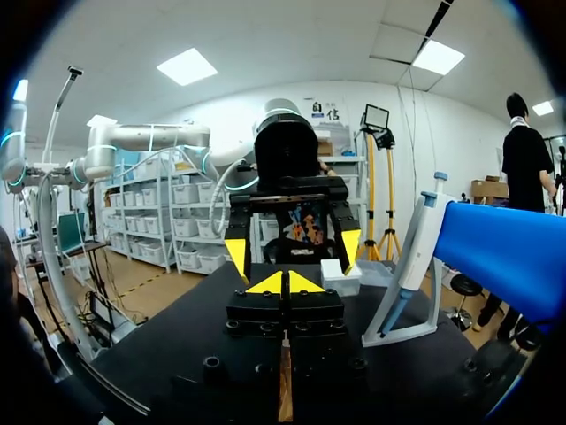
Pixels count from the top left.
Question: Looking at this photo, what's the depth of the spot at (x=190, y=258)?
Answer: 204.4 centimeters

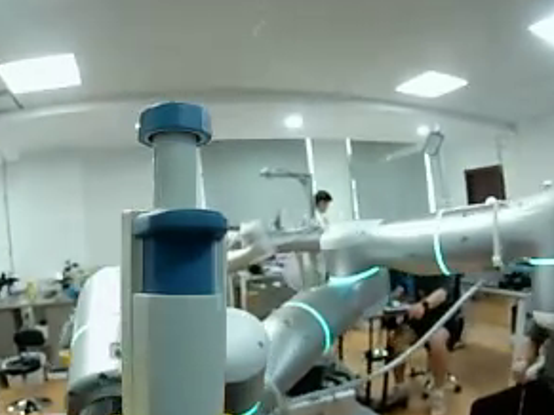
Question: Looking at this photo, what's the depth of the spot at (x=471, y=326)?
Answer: 439.9 centimeters

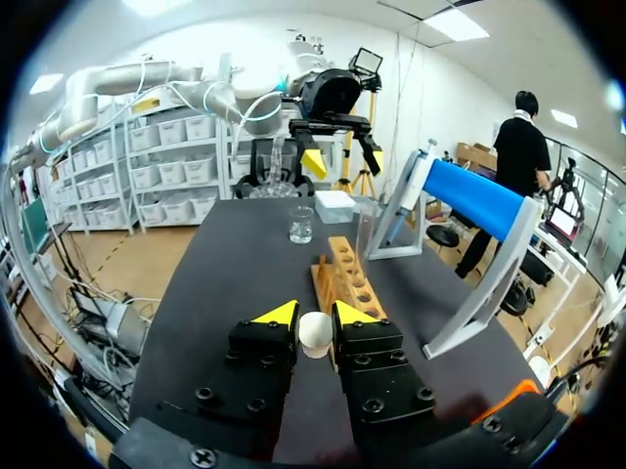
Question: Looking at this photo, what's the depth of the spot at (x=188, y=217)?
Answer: 188.3 centimeters

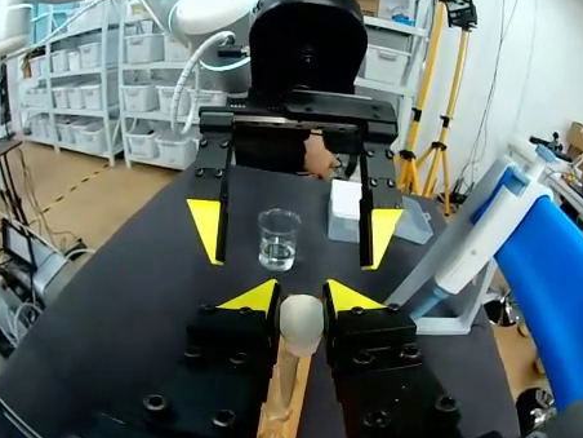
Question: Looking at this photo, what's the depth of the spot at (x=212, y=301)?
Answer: 37.2 centimeters

